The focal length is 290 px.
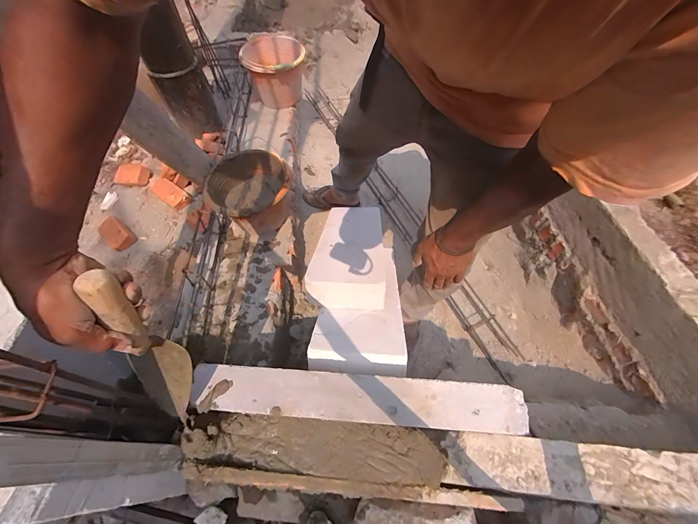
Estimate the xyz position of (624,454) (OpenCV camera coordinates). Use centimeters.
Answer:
(44.0, 30.7, 46.7)

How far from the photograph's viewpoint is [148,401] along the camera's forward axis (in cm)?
56.7

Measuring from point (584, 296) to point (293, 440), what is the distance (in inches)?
33.38

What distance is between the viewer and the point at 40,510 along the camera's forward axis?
30.9 cm

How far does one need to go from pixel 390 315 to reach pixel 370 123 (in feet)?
1.420

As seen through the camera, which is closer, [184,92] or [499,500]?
[499,500]

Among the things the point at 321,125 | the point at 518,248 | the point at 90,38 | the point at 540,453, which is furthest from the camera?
the point at 321,125

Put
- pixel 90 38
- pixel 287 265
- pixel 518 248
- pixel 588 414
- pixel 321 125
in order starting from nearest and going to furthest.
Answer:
pixel 90 38 → pixel 588 414 → pixel 287 265 → pixel 518 248 → pixel 321 125

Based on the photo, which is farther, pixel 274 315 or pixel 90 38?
pixel 274 315

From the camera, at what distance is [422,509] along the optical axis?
488 mm

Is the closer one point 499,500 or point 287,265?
point 499,500

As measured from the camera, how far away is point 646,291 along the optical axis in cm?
66.7

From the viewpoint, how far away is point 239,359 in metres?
0.724

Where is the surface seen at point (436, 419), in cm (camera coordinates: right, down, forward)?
(14.1, 25.4, 47.2)

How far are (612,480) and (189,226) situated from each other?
4.277 ft

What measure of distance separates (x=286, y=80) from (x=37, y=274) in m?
1.178

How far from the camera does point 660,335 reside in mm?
646

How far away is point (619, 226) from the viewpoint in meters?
0.707

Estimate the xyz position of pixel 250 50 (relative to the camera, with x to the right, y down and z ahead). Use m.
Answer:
(-0.419, -0.897, 1.246)

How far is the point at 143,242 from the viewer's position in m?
1.103

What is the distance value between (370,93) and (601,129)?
1.555 ft

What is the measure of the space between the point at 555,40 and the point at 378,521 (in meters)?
0.671

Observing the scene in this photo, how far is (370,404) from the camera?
0.490 meters
